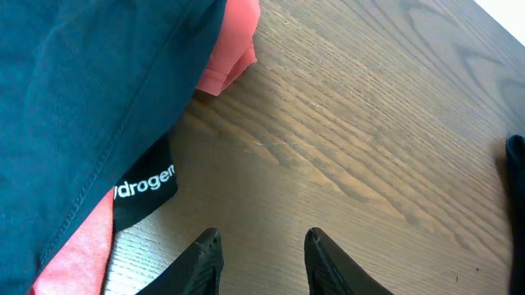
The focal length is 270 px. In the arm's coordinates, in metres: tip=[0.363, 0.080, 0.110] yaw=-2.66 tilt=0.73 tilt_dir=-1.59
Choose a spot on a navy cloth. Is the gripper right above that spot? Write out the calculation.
Navy cloth: at (104, 57)
Spot straight below the gripper: (201, 215)
Gap right in the picture ~ -0.068 m
Gap up in the picture ~ 0.093 m
Picture right, in the arm's axes = (cos(yaw), sin(yaw)) = (cos(-2.66), sin(-2.66)) = (-0.886, -0.463)
Picture up, in the arm's axes = (-sin(yaw), cos(yaw)) = (0.463, -0.886)
Move = gap right * picture right + gap up * picture up = -0.068 * (-0.886, -0.463) + 0.093 * (0.463, -0.886) = (0.103, -0.051) m
Target = tip + move = (0.363, 0.080) + (0.103, -0.051) = (0.466, 0.029) m
Distance to move = sqrt(0.103**2 + (-0.051)**2) = 0.115 m
Lined up (within 0.02 m)? 0.115 >= 0.02, so no
